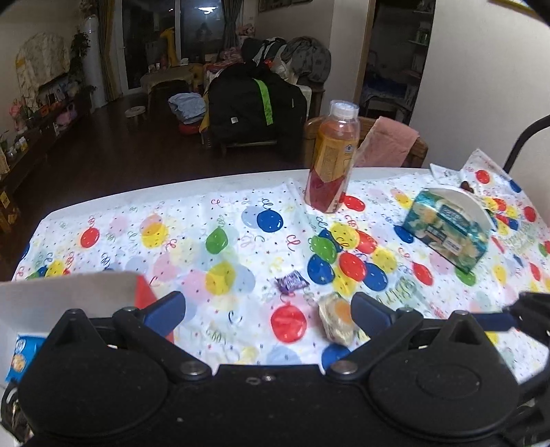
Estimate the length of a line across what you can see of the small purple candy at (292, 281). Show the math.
Physical size ≈ 3.7 cm
Endpoints: (278, 289), (303, 277)
Size in pixels = √((303 - 278)² + (289 - 277)²) = 28 px
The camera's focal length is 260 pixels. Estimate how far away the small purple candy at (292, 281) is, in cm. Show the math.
Depth = focal length · physical size / size in pixels = 260 · 3.7 / 28 = 34.4 cm
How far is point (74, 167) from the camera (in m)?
1.88
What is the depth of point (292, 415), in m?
0.04
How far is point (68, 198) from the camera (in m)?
1.56
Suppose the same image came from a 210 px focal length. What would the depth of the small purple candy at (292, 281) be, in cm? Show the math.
Depth = focal length · physical size / size in pixels = 210 · 3.7 / 28 = 27.8 cm
